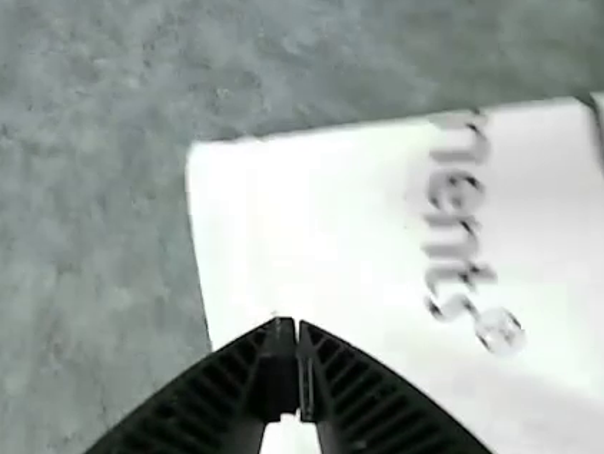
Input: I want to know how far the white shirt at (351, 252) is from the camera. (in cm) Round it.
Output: 18 cm
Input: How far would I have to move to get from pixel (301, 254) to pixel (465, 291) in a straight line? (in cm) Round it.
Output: 5 cm
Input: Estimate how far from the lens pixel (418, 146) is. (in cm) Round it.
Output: 17 cm
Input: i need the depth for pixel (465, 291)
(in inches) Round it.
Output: 7 in
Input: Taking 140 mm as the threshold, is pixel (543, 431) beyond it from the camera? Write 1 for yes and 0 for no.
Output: 1
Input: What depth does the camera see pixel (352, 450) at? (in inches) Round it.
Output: 4 in
